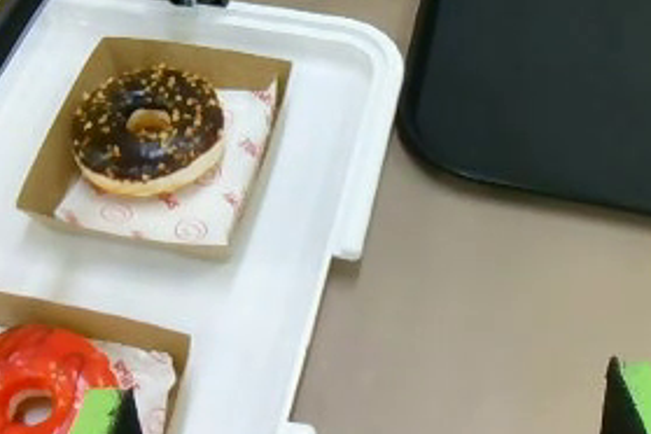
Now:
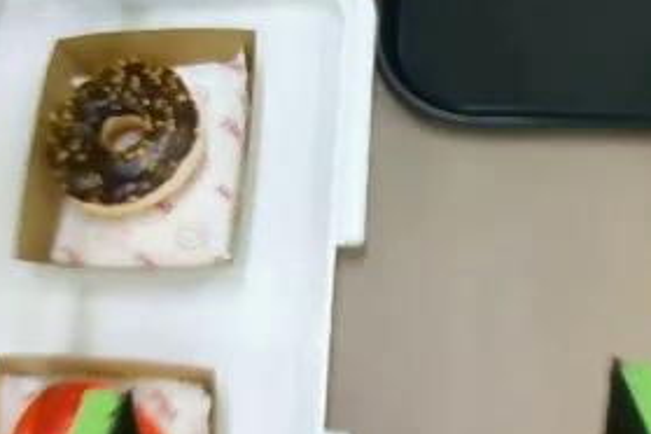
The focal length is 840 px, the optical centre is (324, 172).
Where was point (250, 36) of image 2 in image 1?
[286, 67]
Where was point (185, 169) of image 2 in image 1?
[201, 165]
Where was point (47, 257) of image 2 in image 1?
[48, 213]
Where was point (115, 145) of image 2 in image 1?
[139, 131]
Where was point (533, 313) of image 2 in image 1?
[513, 356]
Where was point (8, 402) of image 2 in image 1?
out of view
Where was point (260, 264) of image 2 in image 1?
[253, 263]
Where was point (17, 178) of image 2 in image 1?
[31, 151]
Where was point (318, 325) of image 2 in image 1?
[299, 329]
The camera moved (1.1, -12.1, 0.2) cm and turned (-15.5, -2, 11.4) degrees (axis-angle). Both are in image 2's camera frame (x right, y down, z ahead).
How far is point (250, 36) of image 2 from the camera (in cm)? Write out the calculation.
In image 1: (286, 67)
Lens distortion: small
Corrected for the turn = (286, 67) rotated by (15.5, 2, -11.4) degrees = (268, -168)
Parallax in y = -168 − 36 = -204 px
Pixels from centre = -168 − 172 = -340 px
Depth = (focal length × move down − pixels from centre × move ahead) / parallax = (840 × (-12.1) − (-340) × 0.2) / (-204) = (-10164 − (-68)) / (-204) = -10096 / (-204) = 49.5 cm
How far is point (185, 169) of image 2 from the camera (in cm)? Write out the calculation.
In image 1: (201, 165)
Lens distortion: small
Corrected for the turn = (201, 165) rotated by (15.5, 2, -11.4) degrees = (205, -44)
Parallax in y = -44 − 169 = -213 px
Pixels from centre = -44 − 172 = -216 px
Depth = (focal length × move down − pixels from centre × move ahead) / parallax = (840 × (-12.1) − (-216) × 0.2) / (-213) = (-10164 − (-43.2)) / (-213) = -10120.8 / (-213) = 47.5 cm
